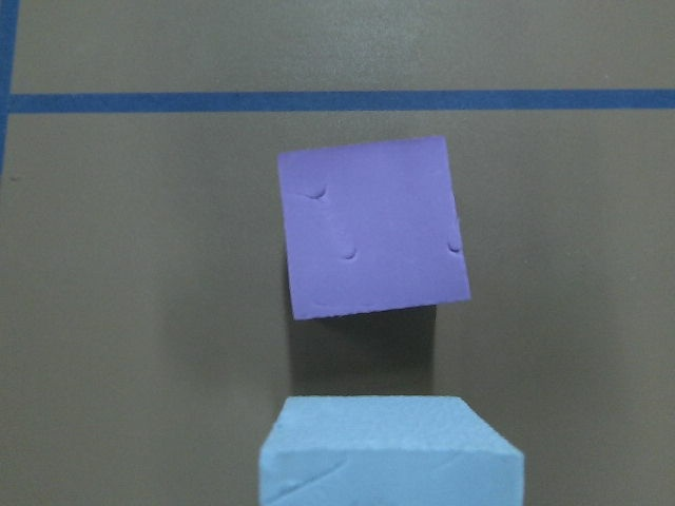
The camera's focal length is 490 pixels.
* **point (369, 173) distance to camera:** 6 inches
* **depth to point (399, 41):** 9 inches
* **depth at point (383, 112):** 9 inches
